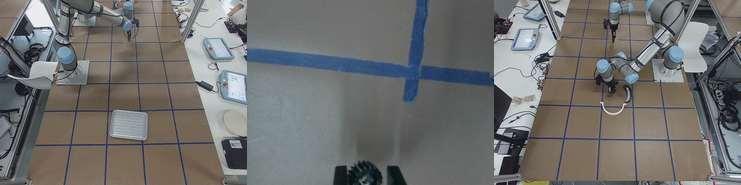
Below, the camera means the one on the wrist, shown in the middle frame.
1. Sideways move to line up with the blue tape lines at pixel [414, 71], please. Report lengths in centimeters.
For the blue tape lines at pixel [414, 71]: 3.5 cm right.
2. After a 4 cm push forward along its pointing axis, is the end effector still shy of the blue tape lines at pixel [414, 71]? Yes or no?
no
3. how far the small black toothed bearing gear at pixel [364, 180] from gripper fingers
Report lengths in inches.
Close to 0.3 in.
